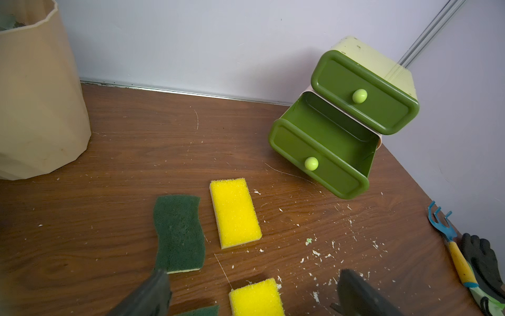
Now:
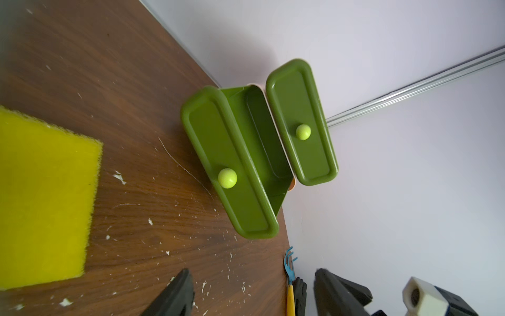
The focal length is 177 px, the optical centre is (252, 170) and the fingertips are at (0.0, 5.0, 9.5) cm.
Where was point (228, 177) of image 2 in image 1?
[311, 163]
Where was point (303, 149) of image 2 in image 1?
[371, 107]
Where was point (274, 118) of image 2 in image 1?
[331, 103]
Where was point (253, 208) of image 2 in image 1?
[340, 174]
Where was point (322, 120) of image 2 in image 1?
[374, 75]
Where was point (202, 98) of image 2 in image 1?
[275, 128]
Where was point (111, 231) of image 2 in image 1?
[264, 218]
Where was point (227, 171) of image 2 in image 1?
[309, 159]
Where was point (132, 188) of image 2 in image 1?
[264, 195]
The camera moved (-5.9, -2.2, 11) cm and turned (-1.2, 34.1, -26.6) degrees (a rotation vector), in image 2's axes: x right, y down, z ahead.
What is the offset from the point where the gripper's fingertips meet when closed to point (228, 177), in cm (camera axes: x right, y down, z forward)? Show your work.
In image 1: (311, 163)
Lens distortion: small
Corrected for the turn = (311, 163) rotated by (1.2, -34.1, 26.6) degrees = (204, 162)
Shift in x = 204 − 228 = -24 px
Pixels from centre = 204 − 252 = -48 px
Depth = (focal length × move right − pixels from centre × move ahead) / shift = (177 × (-5.9) − (-48) × 11) / (-24) = (-1044.3 − (-528)) / (-24) = -516.3 / (-24) = 21.5 cm
Right of the camera = (x − centre x) × depth / focal length = (228 − 252) × 21.5 / 177 = -2.9 cm
Down from the camera = (y − centre y) × depth / focal length = (177 − 170) × 21.5 / 177 = 0.9 cm
From the fingertips = (right, down, depth) − fingertips = (-2.9, 0.9, 21.5) − (0.0, 5.0, 9.5) = (-2.9, -4.1, 12.0) cm
Between the fingers? no
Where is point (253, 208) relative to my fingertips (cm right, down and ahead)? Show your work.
In image 1: (340, 174)
Lens distortion: small
Corrected for the turn = (340, 174) rotated by (1.2, -34.1, 26.6) degrees = (223, 182)
Shift in x = 223 − 253 = -30 px
Pixels from centre = 223 − 252 = -29 px
Depth = (focal length × move right − pixels from centre × move ahead) / shift = (177 × (-5.9) − (-29) × 11) / (-30) = (-1044.3 − (-319)) / (-30) = -725.3 / (-30) = 24.2 cm
Right of the camera ≈ 0.2 cm
Down from the camera ≈ 4.8 cm
From the fingertips = (right, down, depth) − fingertips = (0.2, 4.8, 24.2) − (0.0, 5.0, 9.5) = (0.2, -0.2, 14.7) cm
Between the fingers? no
